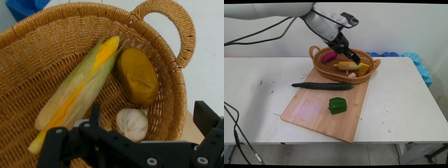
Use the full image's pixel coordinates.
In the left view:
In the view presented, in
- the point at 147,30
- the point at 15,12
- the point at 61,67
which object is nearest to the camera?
the point at 147,30

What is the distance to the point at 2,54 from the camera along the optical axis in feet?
1.015

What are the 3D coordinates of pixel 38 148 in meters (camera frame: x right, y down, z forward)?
(-0.097, 0.084, 0.281)

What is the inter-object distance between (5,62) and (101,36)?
6.15 inches

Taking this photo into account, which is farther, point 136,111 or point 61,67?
point 61,67

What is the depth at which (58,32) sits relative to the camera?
0.342m

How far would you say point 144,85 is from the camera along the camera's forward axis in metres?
0.300

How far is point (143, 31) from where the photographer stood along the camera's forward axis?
0.320 m

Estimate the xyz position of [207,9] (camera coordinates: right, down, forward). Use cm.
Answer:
(19.3, -15.2, 43.6)

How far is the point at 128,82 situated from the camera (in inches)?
12.01

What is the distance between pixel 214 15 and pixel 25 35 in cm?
36.2

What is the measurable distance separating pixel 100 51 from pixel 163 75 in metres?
0.102

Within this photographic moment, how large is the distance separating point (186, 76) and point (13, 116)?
0.300 metres

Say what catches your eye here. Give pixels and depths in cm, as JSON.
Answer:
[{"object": "corn", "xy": [79, 91], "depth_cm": 29.1}]

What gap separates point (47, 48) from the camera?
35.0cm

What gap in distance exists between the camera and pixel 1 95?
1.085 ft

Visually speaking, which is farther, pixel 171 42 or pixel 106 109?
pixel 171 42

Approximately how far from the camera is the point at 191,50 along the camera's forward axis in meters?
0.273
